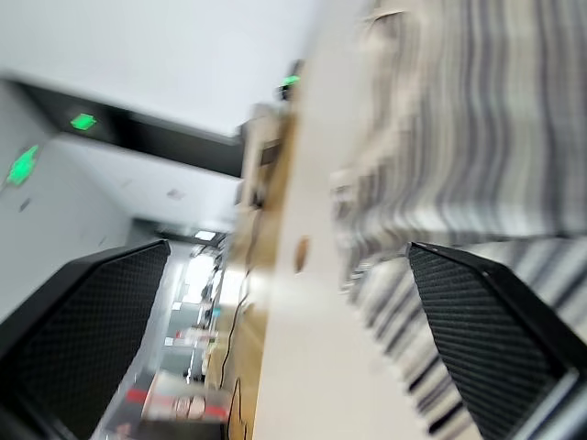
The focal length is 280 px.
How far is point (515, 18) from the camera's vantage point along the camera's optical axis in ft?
0.377

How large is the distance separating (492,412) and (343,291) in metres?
0.146

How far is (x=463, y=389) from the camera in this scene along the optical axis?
0.070 m

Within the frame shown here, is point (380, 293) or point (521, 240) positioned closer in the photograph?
point (521, 240)

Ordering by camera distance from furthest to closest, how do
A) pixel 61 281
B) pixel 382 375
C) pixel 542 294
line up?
pixel 382 375 > pixel 542 294 > pixel 61 281

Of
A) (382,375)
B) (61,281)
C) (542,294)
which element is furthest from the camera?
(382,375)

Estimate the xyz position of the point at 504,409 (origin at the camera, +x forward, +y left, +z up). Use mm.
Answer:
(57, -43, -36)

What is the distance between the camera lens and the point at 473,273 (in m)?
0.063

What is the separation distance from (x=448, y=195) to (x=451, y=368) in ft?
0.265

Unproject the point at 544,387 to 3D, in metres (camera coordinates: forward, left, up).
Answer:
(0.047, -0.043, -0.026)

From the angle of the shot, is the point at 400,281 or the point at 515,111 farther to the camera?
the point at 400,281

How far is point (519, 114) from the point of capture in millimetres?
106

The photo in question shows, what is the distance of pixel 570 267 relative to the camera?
0.081 metres

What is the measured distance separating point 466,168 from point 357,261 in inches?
3.61

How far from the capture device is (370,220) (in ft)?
0.613

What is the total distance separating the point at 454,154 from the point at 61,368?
157 millimetres

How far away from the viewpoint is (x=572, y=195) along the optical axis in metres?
0.084

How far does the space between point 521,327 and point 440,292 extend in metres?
0.025

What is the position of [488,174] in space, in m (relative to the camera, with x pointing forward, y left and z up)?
(0.112, -0.078, 0.024)

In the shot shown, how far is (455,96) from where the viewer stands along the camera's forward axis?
139 millimetres

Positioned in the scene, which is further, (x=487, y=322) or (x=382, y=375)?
(x=382, y=375)

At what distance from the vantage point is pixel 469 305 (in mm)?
66

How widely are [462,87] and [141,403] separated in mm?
715
